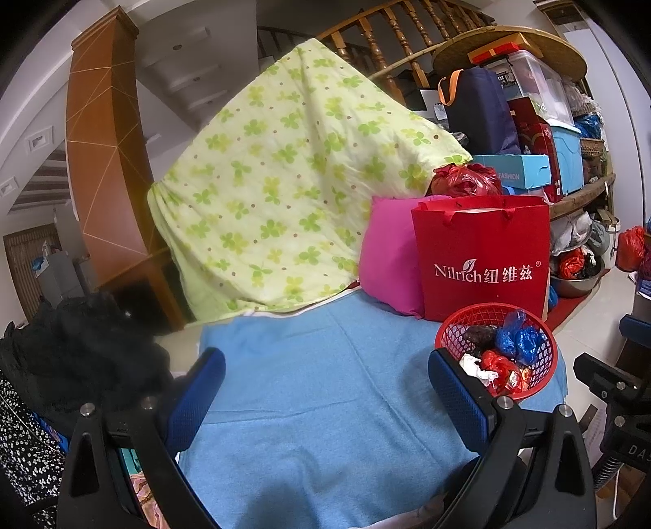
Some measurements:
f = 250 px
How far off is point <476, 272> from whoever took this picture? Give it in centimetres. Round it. About 48 cm.
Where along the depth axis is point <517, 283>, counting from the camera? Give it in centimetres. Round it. About 43 cm.
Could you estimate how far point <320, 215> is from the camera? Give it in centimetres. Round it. About 118 cm.
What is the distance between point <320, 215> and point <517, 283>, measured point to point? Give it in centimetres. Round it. About 93 cm.
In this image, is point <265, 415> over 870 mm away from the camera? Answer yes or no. No.
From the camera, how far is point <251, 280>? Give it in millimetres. About 1074 mm.
